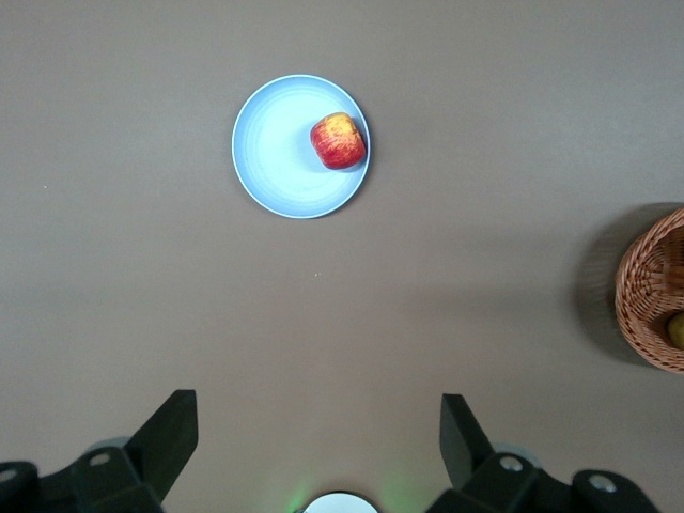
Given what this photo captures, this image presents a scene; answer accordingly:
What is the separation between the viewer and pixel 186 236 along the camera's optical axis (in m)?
0.65

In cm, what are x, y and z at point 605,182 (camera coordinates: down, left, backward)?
(-11.3, -37.3, -58.9)

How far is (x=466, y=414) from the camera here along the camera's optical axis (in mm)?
133

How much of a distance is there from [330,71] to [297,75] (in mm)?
50

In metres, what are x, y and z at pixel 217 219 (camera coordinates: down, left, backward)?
(-0.065, 0.199, -0.644)

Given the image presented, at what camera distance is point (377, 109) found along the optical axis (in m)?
0.60

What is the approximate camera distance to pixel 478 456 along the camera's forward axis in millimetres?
114

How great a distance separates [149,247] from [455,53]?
54.6 centimetres

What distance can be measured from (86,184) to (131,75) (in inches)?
7.27

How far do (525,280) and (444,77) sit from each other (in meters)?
0.32

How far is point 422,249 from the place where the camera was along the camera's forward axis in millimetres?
628

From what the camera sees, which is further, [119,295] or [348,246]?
[119,295]

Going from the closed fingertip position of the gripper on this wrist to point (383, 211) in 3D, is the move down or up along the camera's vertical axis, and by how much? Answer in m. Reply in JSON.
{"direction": "up", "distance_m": 0.137}

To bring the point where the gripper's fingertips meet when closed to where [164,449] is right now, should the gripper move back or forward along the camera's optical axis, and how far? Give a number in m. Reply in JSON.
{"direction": "back", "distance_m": 0.041}

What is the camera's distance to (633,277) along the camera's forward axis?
0.55 metres

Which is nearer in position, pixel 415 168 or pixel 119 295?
pixel 415 168

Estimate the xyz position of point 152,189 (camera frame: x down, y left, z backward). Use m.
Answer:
(-0.112, 0.302, -0.644)

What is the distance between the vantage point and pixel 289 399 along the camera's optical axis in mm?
691

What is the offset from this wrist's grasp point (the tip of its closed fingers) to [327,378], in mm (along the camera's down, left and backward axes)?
(131, 19, -514)

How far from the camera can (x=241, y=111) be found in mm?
590

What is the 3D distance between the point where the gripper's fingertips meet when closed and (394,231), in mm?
482

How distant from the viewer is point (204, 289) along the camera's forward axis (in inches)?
26.25

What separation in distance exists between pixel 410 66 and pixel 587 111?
255 mm

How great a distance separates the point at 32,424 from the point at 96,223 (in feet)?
1.30
